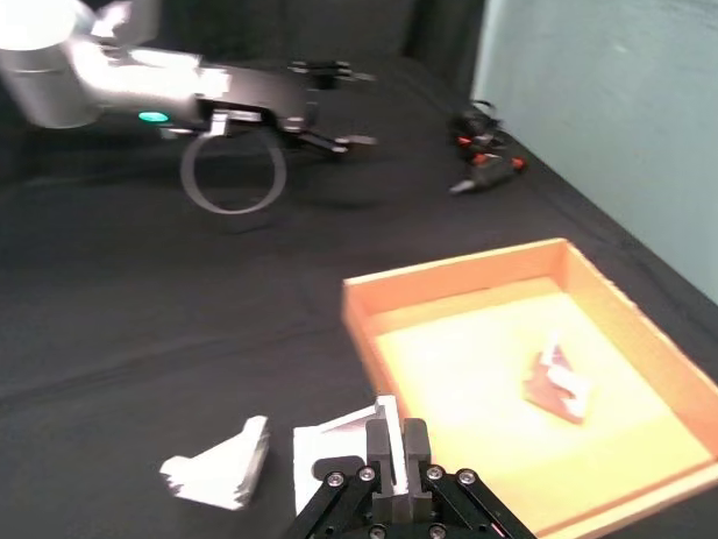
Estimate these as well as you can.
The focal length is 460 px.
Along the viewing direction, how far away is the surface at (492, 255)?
Roughly 37.1 centimeters from the viewpoint.
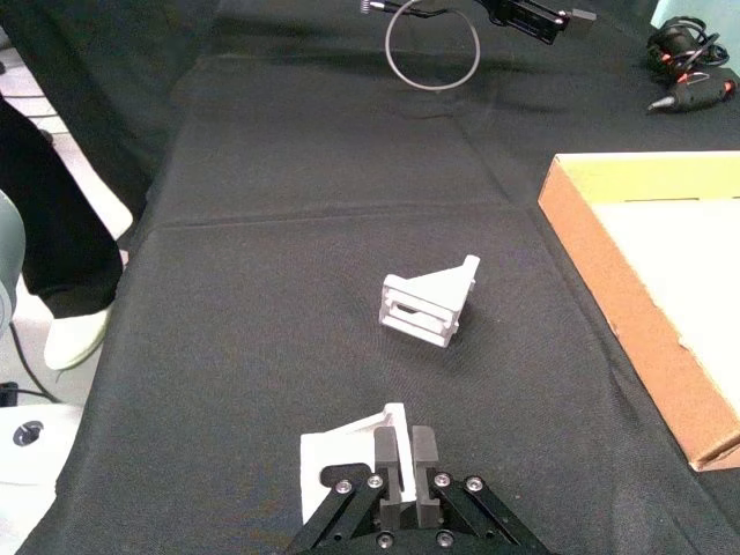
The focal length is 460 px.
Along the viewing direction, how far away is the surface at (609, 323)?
Roughly 25.6 centimeters from the viewpoint.
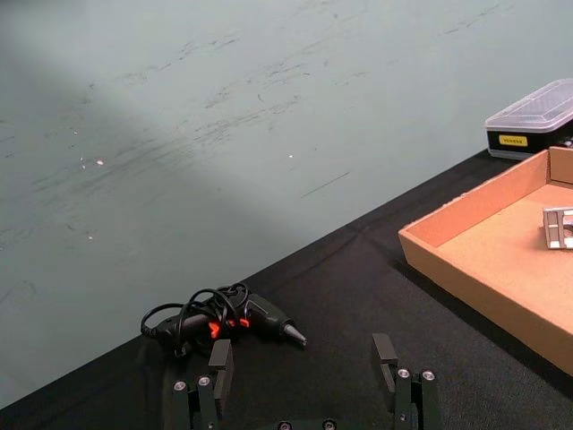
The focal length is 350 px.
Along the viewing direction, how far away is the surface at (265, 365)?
Roughly 30.1 centimeters from the viewpoint.
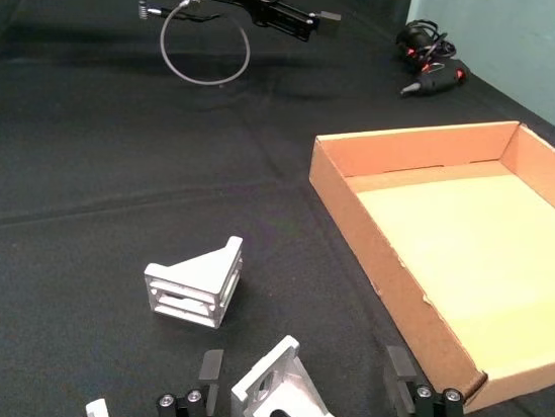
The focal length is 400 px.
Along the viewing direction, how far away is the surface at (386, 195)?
Roughly 32.0 centimeters from the viewpoint.
